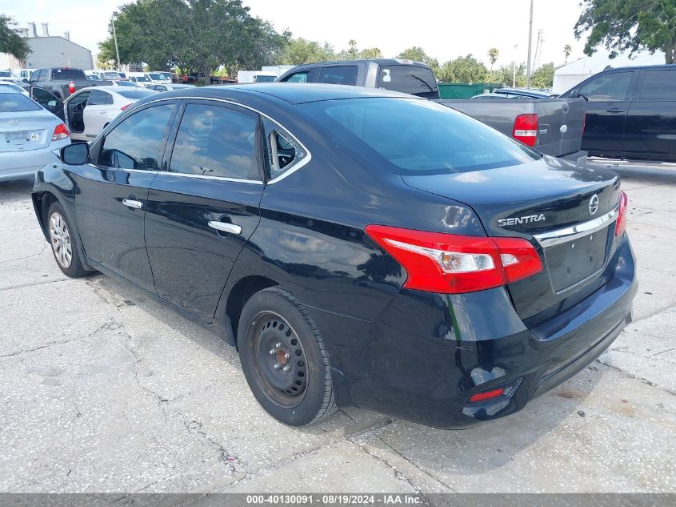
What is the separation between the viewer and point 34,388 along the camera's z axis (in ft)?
10.9

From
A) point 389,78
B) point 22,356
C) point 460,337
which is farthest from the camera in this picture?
point 389,78

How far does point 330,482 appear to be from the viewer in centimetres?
253

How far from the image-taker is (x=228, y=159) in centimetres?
313

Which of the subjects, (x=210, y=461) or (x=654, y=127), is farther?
(x=654, y=127)

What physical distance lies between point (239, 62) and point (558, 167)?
189ft

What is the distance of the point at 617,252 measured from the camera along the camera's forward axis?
9.84ft

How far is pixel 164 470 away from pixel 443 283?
1555 mm

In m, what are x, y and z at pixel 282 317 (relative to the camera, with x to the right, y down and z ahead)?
(-0.27, 0.31, 2.73)

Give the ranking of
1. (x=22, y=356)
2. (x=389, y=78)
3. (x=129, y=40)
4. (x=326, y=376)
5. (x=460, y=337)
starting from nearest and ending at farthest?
(x=460, y=337)
(x=326, y=376)
(x=22, y=356)
(x=389, y=78)
(x=129, y=40)

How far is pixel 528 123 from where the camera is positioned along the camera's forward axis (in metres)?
7.06

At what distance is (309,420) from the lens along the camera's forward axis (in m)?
2.79

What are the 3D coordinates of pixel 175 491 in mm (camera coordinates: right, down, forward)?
(-709, 1037, 2492)

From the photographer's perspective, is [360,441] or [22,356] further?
[22,356]

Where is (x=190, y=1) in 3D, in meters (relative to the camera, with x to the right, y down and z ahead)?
(-13.83, -23.67, 53.66)

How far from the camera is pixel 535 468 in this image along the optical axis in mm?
2627

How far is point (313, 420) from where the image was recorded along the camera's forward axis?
9.13 feet

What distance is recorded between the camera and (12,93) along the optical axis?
921 cm

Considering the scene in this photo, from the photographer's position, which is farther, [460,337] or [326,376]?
[326,376]

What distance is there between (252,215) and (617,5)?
3353 centimetres

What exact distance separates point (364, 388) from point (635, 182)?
927 centimetres

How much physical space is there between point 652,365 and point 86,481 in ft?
10.7

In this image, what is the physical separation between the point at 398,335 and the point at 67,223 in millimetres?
3551
